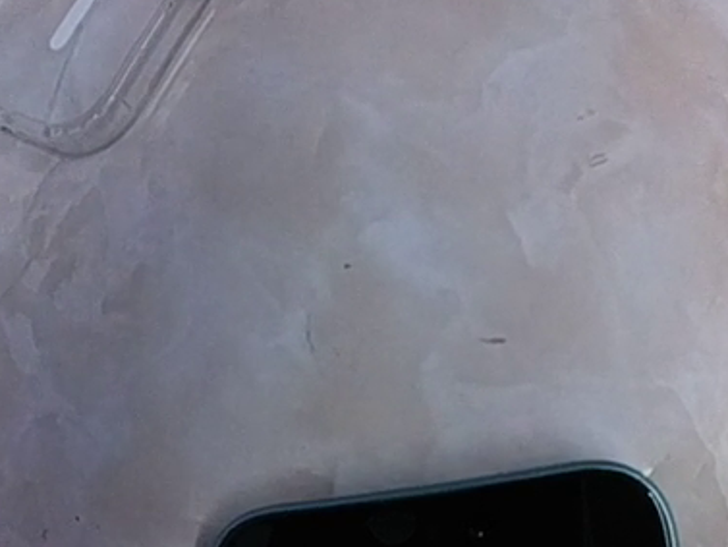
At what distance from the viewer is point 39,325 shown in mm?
130

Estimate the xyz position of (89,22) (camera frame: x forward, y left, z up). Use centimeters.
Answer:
(15.3, 6.8, 6.3)

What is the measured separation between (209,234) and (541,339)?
6.4 cm

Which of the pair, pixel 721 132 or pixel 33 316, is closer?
pixel 721 132

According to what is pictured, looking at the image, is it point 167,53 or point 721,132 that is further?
point 167,53

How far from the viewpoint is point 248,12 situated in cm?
14.2

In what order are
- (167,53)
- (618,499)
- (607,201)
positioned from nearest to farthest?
1. (618,499)
2. (607,201)
3. (167,53)

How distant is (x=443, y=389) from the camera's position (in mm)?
108

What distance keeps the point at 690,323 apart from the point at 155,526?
3.88 inches

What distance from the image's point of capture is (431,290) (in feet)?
0.373

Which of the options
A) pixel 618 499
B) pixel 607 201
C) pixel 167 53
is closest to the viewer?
pixel 618 499

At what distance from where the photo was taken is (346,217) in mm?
121

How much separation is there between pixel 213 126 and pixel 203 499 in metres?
0.072

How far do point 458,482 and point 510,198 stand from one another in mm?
49

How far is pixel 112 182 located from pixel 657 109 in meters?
0.108

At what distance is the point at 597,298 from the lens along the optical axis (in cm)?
10.7

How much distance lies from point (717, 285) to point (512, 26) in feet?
0.207

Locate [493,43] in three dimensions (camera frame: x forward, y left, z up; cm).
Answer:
(12.6, -2.4, 4.5)

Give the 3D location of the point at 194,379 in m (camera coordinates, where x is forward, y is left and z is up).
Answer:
(0.119, 0.031, -0.018)

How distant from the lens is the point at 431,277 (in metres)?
0.114

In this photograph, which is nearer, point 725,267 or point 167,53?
point 725,267

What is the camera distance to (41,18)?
0.522 feet

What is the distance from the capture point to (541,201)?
0.374 ft
